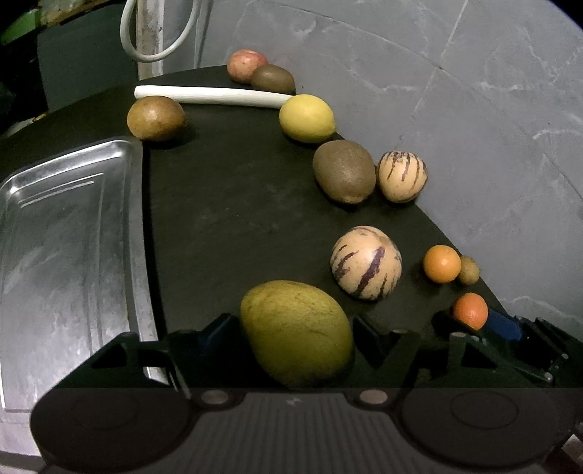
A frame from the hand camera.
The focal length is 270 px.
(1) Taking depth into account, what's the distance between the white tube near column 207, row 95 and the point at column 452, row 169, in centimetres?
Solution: About 30.5 cm apart.
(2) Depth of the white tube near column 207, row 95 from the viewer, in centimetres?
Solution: It's roughly 29.8 cm from the lens.
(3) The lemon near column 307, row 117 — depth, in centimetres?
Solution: 25.9 cm, roughly.
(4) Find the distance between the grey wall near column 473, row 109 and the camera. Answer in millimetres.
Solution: Somewhere near 182 mm.
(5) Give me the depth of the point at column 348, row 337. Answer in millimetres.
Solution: 132 mm.
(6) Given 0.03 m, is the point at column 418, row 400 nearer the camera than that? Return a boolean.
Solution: false
